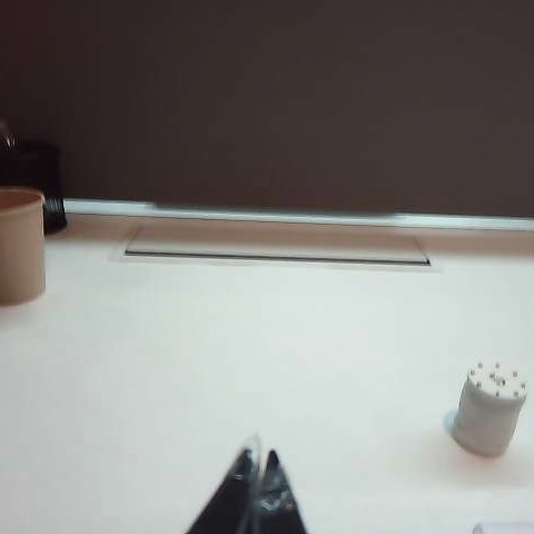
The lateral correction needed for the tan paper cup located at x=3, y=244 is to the left.
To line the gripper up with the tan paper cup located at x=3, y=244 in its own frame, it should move 26.3 cm left and 12.1 cm down.
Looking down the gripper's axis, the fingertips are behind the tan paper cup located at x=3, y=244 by 33.8 cm.
